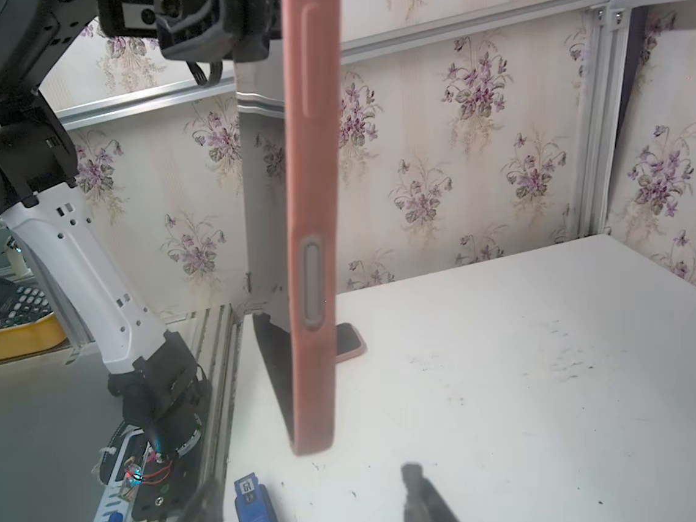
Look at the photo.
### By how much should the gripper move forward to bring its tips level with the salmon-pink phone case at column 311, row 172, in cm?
1.8 cm

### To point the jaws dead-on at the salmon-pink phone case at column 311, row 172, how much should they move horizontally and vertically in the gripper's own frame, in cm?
0.2 cm to the right; 6.6 cm up

